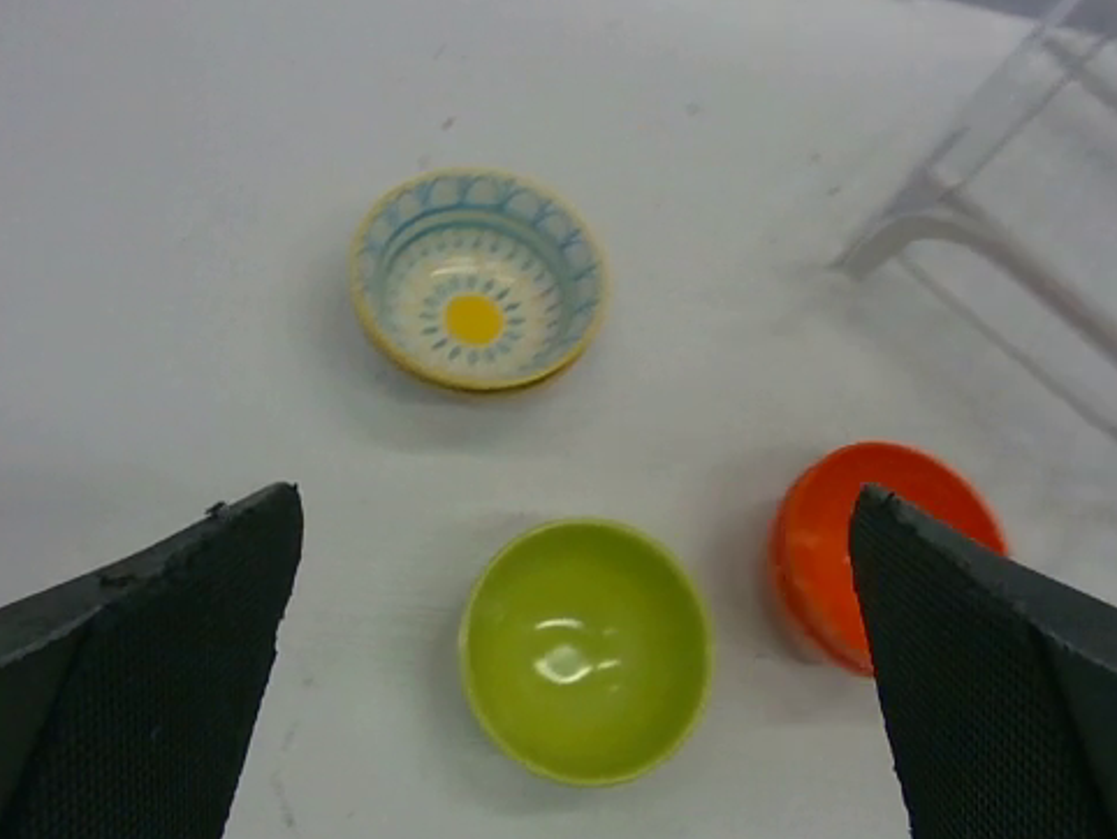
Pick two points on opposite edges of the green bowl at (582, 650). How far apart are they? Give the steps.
True span ≈ 11.0 cm
Edge pixels: (585, 520), (585, 782)
Apparent span = 782 - 520 = 262 px
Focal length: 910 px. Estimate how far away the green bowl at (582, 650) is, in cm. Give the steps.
Distance from the camera = focal length · true span / apparent span = 910 · 11.0 / 262 = 38.2 cm
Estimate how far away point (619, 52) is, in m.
0.60
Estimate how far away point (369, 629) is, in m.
0.41
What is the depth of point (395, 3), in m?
0.56
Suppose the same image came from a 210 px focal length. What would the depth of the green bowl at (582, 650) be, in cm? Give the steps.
Distance from the camera = focal length · true span / apparent span = 210 · 11.0 / 262 = 8.8 cm
